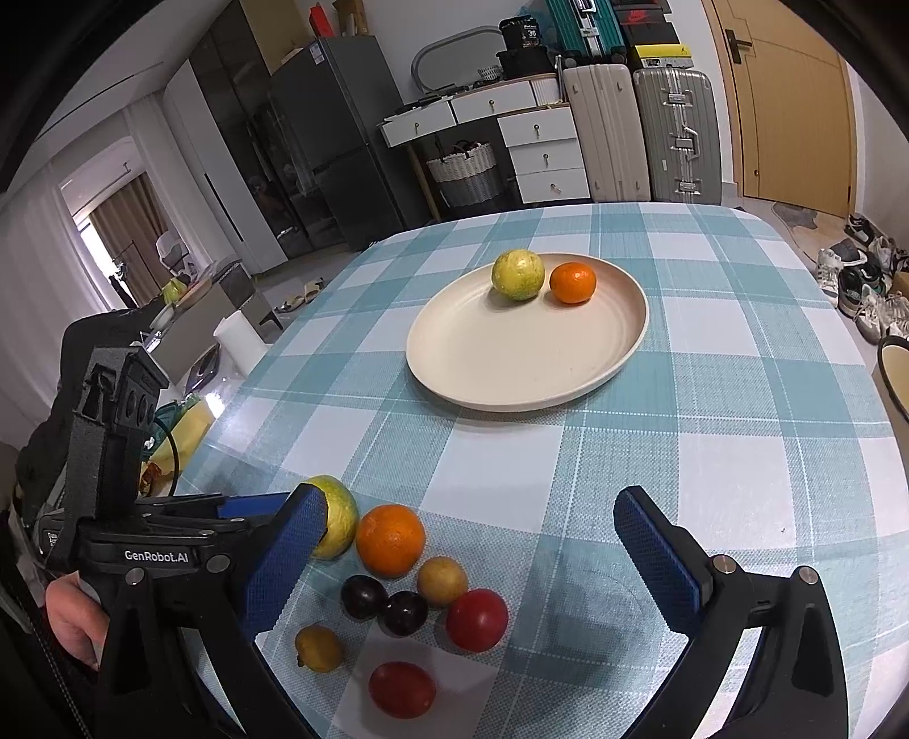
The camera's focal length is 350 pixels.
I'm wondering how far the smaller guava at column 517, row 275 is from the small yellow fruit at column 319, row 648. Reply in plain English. Approximately 300mm.
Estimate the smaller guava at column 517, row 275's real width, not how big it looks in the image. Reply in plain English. Probably around 47mm.
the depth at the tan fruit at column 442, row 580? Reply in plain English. The tan fruit at column 442, row 580 sits about 149mm away.
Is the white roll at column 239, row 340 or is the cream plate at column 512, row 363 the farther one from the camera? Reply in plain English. The white roll is deeper.
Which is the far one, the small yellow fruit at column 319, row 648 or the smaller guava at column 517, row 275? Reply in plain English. The smaller guava is the more distant one.
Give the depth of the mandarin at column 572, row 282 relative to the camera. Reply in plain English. 267mm from the camera.
